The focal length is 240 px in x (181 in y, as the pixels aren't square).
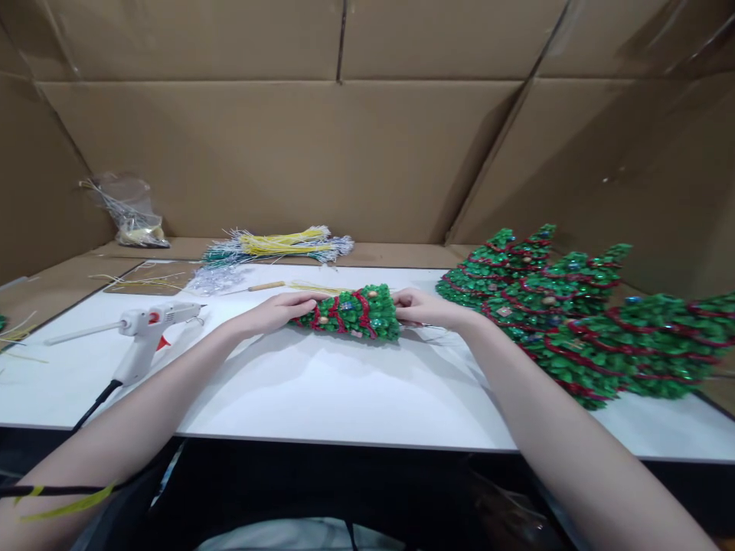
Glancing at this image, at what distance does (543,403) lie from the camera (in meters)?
0.265

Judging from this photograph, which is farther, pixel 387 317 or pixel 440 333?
pixel 440 333

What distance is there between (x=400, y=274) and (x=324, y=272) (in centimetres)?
17.0

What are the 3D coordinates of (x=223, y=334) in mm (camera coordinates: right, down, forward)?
(-152, 85, 227)

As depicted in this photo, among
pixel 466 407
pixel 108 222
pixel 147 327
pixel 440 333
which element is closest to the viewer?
pixel 147 327

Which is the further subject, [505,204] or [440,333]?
[505,204]

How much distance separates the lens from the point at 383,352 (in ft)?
1.132

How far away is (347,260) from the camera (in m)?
0.583

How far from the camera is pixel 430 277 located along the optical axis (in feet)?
1.905

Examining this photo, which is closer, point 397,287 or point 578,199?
point 397,287

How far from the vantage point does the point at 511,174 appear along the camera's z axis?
64.8cm

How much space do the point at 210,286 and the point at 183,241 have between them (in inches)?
11.87

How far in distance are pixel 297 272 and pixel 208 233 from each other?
0.336 m

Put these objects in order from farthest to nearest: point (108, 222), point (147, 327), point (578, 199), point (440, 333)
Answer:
point (578, 199), point (108, 222), point (440, 333), point (147, 327)

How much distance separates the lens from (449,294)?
19.39 inches

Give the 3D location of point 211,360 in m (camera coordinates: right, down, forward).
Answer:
(-0.154, 0.115, 0.211)

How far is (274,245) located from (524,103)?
0.607 meters

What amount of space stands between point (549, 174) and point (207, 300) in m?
0.824

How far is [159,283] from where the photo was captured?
1.234ft

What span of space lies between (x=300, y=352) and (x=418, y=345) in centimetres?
16.6

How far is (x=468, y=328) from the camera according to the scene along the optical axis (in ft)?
1.013

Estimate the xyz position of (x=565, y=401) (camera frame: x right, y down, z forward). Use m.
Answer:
(0.165, 0.146, 0.266)

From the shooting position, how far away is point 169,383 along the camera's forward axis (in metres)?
0.184
